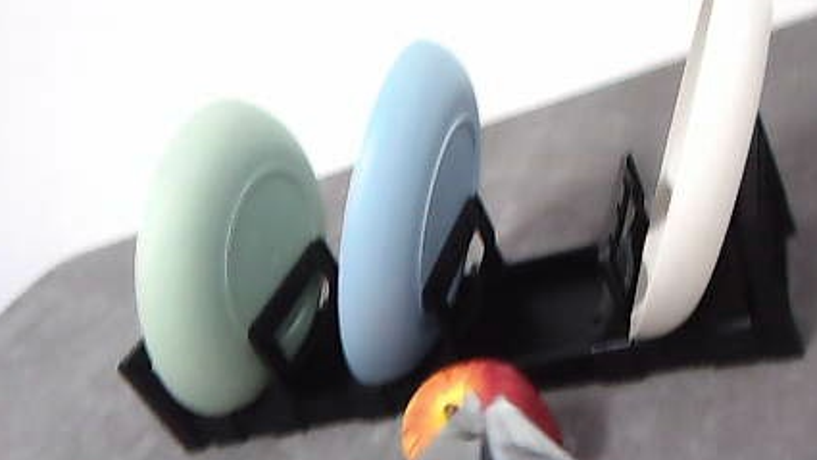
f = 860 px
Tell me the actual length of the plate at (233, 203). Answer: Roughly 17.4 cm at its longest.
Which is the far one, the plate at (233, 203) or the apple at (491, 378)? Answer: It would be the plate.
